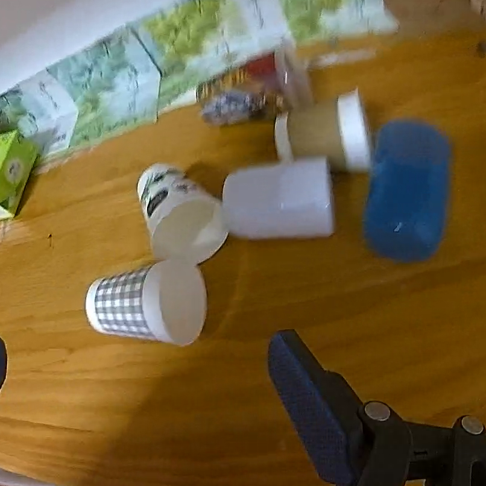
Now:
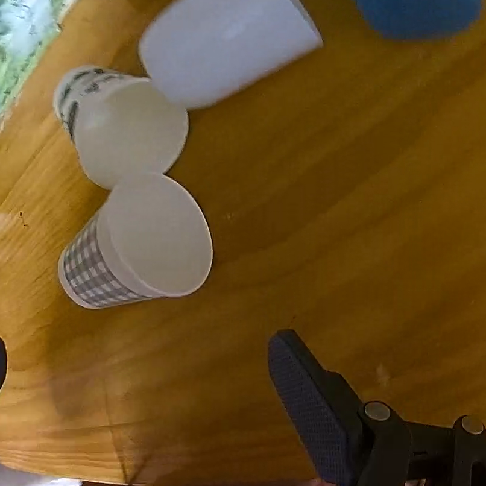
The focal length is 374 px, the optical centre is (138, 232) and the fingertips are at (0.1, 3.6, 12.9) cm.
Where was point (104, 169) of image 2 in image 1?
[162, 245]
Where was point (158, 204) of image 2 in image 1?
[188, 283]
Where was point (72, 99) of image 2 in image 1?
[162, 186]
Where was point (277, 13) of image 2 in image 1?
[317, 207]
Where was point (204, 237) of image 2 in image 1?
[202, 315]
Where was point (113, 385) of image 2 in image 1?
[73, 395]
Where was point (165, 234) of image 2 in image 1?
[184, 300]
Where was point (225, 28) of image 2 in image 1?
[283, 200]
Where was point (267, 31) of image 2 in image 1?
[305, 214]
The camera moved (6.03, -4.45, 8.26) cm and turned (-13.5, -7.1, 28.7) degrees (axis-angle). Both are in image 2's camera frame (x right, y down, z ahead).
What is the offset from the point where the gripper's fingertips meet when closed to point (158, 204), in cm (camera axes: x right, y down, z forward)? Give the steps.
In image 1: (188, 283)
Lens distortion: small
Corrected for the turn = (188, 283) rotated by (13.5, 7.1, -28.7) degrees = (232, 155)
Parallax in x = 232 - 158 = 74 px
Pixels from centre = 232 - 138 = 94 px
Depth = (focal length × move right - pixels from centre × move ahead) / parallax = (374 × 6.03 - 94 × 8.26) / 74 = (2255.22 - 776.44) / 74 = 1478.78 / 74 = 20.0 cm
Right of the camera = (x - centre x) × depth / focal length = (158 - 138) × 20.0 / 374 = 1.1 cm
Down from the camera = (y - centre y) × depth / focal length = (204 - 232) × 20.0 / 374 = -1.5 cm
From the fingertips = (right, down, depth) - fingertips = (1.1, -1.5, 20.0) - (0.1, 3.6, 12.9) = (1.0, -5.1, 7.1) cm
Between the fingers? no
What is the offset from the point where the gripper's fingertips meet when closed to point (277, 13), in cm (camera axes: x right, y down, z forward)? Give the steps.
In image 1: (317, 207)
Lens distortion: significant, but it mostly cancels in the depth
Corrected for the turn = (317, 207) rotated by (13.5, 7.1, -28.7) degrees = (329, 4)
Parallax in x = 329 - 277 = 52 px
Pixels from centre = 329 - 138 = 191 px
Depth = (focal length × move right - pixels from centre × move ahead) / parallax = (374 × 6.03 - 191 × 8.26) / 52 = (2255.22 - 1577.66) / 52 = 677.56 / 52 = 13.0 cm
Right of the camera ≈ 5.9 cm
Down from the camera ≈ -9.2 cm
From the fingertips = (right, down, depth) - fingertips = (5.9, -9.2, 13.0) - (0.1, 3.6, 12.9) = (5.8, -12.8, 0.1) cm
Between the fingers? no
